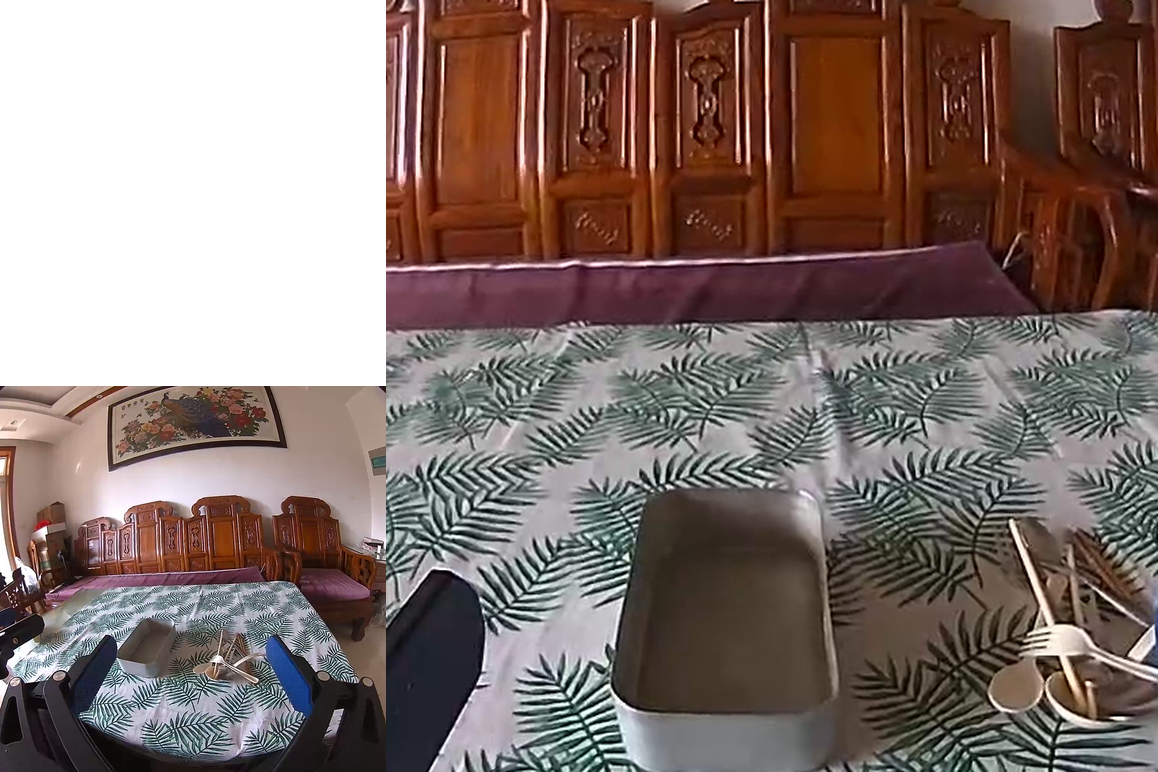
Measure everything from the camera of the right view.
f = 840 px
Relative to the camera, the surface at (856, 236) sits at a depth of 1.6 m.
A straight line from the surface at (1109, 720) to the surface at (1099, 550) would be 0.2 m long.
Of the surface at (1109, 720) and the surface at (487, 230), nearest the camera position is the surface at (1109, 720).
